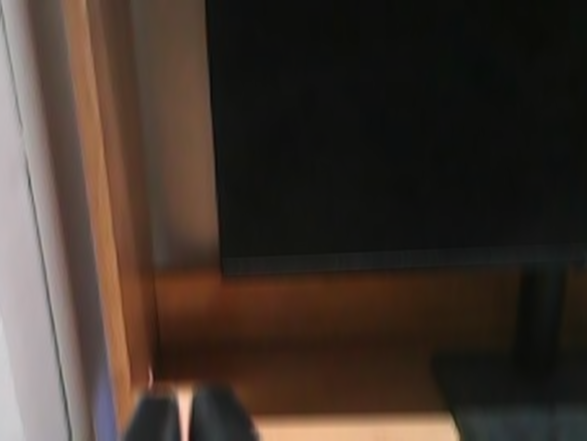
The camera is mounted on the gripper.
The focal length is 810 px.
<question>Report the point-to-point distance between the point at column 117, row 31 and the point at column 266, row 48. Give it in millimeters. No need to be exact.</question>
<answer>127 millimetres or so.</answer>
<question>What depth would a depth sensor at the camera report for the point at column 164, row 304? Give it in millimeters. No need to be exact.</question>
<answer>It's 780 millimetres away.</answer>
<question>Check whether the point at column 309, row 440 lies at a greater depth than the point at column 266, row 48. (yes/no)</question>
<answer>yes</answer>
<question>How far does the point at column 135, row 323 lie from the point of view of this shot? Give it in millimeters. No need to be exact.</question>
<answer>Looks like 605 millimetres.</answer>
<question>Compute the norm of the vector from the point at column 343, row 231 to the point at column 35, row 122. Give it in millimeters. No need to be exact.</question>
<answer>Best guess: 254 millimetres.</answer>
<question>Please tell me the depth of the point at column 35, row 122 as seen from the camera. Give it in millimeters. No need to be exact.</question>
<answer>Maybe 615 millimetres.</answer>
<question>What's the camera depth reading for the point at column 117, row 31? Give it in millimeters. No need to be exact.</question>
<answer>I'd say 588 millimetres.</answer>
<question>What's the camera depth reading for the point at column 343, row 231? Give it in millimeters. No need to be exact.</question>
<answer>Approximately 582 millimetres.</answer>
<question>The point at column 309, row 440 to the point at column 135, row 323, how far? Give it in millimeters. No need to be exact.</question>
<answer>Approximately 178 millimetres.</answer>
